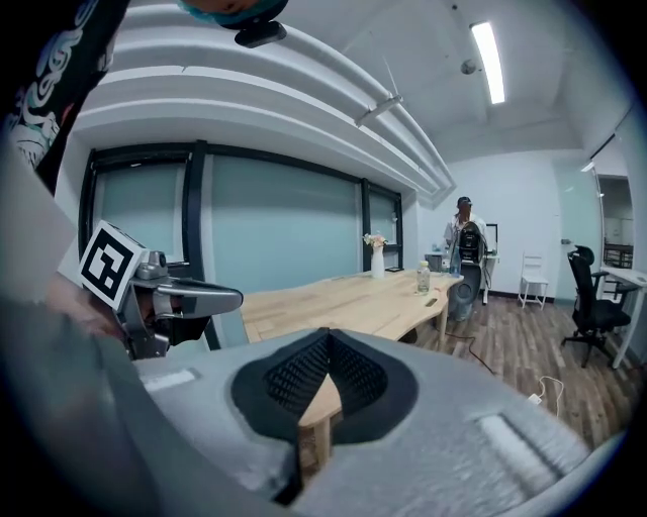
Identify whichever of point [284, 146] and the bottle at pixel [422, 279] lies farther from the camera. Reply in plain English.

The farther one is point [284, 146].

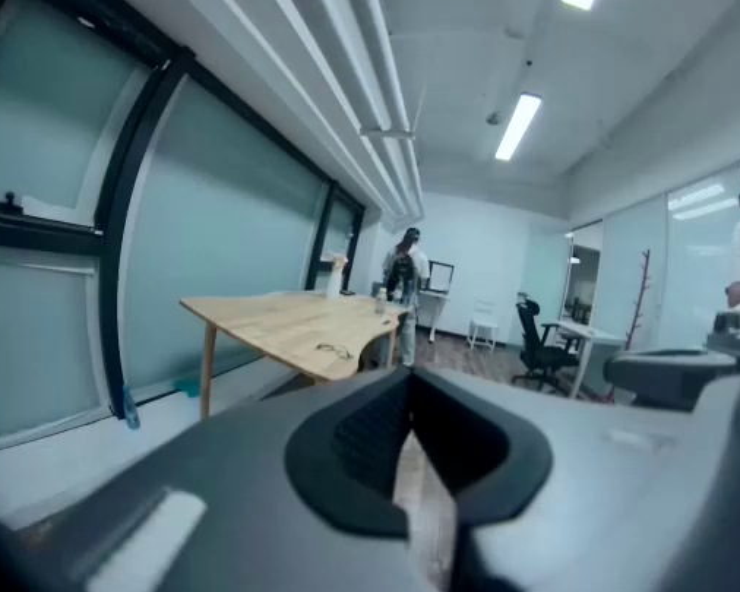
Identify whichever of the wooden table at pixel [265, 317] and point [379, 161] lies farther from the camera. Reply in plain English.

The farther one is point [379, 161].

